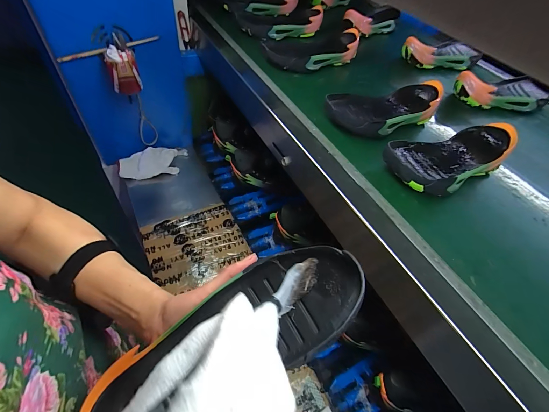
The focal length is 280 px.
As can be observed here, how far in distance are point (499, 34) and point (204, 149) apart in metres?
1.027

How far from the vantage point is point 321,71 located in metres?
0.618

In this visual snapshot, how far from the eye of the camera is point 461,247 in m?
0.360

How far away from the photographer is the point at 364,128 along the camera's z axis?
0.459 metres

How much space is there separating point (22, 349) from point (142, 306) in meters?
0.107

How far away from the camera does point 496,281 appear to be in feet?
1.095

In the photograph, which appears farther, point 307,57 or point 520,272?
point 307,57

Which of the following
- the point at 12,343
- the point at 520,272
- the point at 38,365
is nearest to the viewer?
the point at 12,343

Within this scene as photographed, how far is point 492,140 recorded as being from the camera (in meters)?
0.467

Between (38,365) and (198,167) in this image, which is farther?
(198,167)

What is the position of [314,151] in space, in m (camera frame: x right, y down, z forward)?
(0.064, -0.086, 0.440)

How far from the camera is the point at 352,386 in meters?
0.601

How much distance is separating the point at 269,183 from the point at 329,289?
632 mm

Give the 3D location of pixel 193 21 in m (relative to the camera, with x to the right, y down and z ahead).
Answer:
(-0.212, -0.480, 0.723)

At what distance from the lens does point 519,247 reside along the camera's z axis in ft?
1.217

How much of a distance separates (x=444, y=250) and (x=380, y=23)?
707 mm

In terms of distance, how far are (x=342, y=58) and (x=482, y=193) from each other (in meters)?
0.412

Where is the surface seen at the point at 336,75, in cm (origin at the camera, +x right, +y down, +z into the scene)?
(14.5, -30.5, 64.6)

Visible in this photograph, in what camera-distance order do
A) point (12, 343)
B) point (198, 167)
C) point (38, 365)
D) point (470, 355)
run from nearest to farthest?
point (12, 343), point (38, 365), point (470, 355), point (198, 167)

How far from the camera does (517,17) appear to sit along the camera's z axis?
2.629ft

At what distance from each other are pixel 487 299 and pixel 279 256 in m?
0.255

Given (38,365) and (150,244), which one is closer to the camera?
(38,365)

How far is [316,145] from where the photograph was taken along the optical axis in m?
0.453
